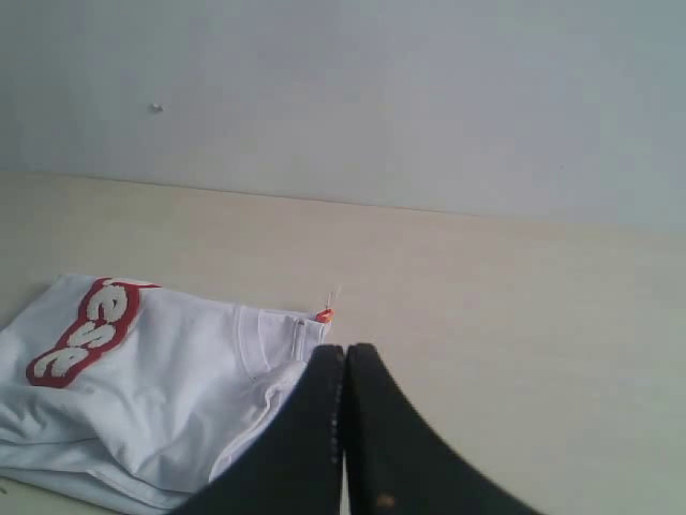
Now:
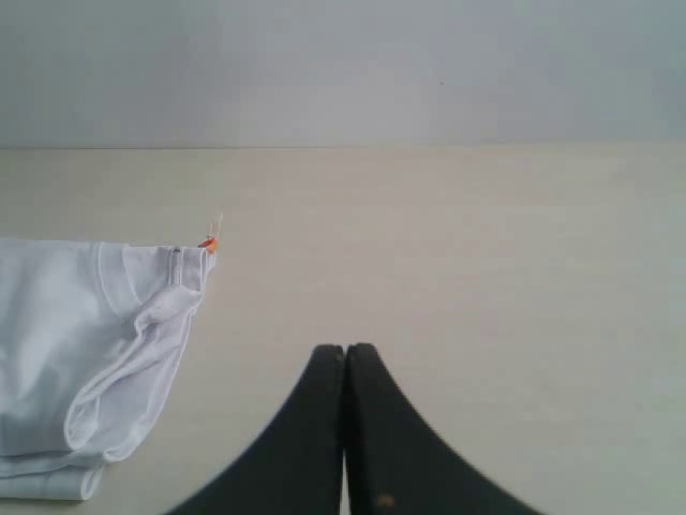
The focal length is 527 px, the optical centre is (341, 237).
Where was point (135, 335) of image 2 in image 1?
[265, 404]
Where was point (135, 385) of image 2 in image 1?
hidden
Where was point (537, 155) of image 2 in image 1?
[654, 249]
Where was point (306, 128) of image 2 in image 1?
[422, 195]
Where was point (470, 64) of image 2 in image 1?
[592, 156]
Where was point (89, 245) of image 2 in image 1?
[232, 307]
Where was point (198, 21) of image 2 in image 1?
[338, 100]
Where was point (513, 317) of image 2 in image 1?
[602, 436]
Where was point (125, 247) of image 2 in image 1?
[261, 312]
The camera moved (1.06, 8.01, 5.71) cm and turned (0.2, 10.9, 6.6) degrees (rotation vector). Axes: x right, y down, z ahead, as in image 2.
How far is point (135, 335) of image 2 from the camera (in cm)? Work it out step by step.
Same point in image 1: (265, 404)
Lens distortion: small
With the camera's turn undone = (265, 404) rotated by (-0.2, -10.9, -6.6) degrees = (180, 427)
Disparity in y = 427 - 335 = 92 px
Pixels from centre = 427 - 237 = 190 px
Depth = (focal length × move down - pixels from centre × move ahead) / disparity = (527 × 8.01 - 190 × 5.71) / 92 = (4221.27 - 1084.9) / 92 = 3136.37 / 92 = 34.1 cm
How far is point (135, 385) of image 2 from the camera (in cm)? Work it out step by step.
Same point in image 1: hidden, so can't triangulate
Depth by eye ≈ 35.3 cm
